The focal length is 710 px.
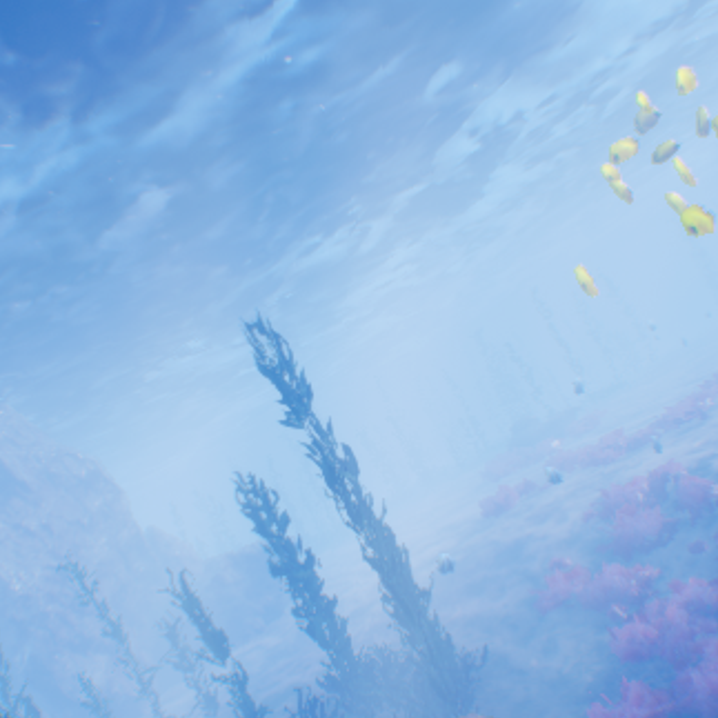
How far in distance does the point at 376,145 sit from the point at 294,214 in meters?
3.87

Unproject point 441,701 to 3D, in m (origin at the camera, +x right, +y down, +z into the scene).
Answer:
(1.62, 6.79, 13.60)

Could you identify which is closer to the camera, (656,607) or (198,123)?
(656,607)

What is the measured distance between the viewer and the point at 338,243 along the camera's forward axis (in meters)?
31.5

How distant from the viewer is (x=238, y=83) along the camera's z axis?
644 inches

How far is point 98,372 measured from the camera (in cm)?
3084

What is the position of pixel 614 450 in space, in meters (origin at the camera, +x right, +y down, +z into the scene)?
(8.66, 3.17, 24.10)

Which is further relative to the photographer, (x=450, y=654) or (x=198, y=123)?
(x=198, y=123)

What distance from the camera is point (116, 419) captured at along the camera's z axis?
134 ft

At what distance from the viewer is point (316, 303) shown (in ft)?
131

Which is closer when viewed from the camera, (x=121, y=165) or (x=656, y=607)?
(x=656, y=607)

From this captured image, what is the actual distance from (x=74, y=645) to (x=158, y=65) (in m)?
18.0

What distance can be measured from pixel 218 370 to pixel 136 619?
60.6 feet

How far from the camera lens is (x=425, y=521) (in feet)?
107

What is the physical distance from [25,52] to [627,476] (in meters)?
17.6

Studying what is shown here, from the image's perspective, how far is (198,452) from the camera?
76.0 metres

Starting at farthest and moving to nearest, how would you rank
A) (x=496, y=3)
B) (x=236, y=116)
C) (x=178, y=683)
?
(x=178, y=683), (x=496, y=3), (x=236, y=116)

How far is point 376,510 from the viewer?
50789 mm

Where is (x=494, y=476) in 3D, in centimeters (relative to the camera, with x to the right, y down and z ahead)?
(628, 558, 3287)

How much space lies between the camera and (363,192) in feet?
89.0

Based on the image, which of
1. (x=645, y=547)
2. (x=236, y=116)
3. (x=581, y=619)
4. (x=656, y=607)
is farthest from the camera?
(x=236, y=116)

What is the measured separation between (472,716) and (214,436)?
63497 mm

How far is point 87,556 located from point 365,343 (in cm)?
4038
